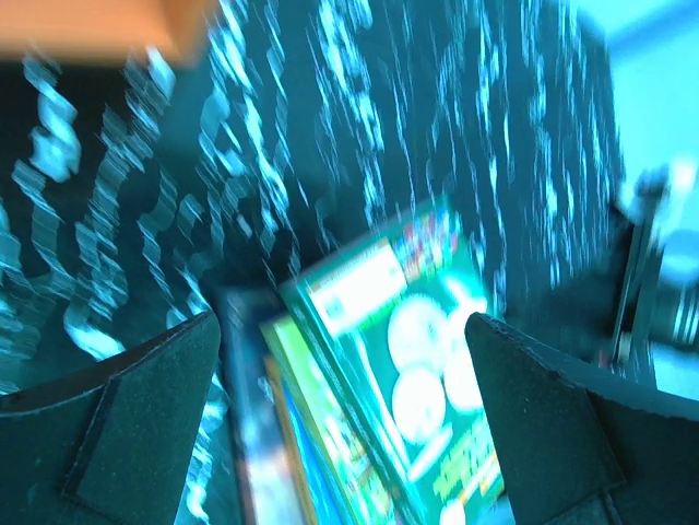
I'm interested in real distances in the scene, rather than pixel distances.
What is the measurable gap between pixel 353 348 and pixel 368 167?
0.200m

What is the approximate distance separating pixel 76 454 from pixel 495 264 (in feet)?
1.517

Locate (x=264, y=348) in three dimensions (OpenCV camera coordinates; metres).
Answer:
(-0.058, 0.055, 0.286)

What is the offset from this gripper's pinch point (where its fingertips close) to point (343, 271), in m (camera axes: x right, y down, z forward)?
(-0.003, -0.016, 0.104)

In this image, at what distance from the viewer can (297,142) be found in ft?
1.152

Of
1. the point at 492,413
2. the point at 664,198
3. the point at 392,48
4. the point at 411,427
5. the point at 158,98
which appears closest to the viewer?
the point at 492,413

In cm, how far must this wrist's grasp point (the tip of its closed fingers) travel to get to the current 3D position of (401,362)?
12.7

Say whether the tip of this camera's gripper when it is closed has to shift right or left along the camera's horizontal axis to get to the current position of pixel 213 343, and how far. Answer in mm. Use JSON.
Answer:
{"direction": "left", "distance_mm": 44}

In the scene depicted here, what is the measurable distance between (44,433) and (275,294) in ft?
0.767

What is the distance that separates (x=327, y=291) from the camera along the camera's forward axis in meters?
0.246

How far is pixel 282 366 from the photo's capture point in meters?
0.260

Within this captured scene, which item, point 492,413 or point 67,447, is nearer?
point 67,447

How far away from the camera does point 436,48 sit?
1.570 ft

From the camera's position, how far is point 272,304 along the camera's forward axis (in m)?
0.294

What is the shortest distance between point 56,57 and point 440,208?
0.263 meters

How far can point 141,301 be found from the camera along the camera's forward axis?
10.46 inches

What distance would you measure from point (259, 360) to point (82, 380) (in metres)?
0.201

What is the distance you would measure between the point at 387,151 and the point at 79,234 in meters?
0.268

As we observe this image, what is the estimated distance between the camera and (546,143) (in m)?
0.593

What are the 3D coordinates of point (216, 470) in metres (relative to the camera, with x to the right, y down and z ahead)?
(-0.088, 0.133, 0.276)

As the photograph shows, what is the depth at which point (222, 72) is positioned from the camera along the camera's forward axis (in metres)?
0.321

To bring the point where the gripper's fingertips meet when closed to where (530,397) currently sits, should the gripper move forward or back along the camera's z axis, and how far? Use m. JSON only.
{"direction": "back", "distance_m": 0.050}

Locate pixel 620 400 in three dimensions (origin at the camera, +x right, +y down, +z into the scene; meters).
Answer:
(0.046, 0.023, 0.071)

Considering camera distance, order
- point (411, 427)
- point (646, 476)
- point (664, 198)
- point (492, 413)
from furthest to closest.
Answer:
1. point (664, 198)
2. point (411, 427)
3. point (492, 413)
4. point (646, 476)

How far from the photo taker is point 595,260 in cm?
30.2

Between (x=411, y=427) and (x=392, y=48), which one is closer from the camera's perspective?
(x=411, y=427)

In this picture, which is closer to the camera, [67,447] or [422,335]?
[67,447]
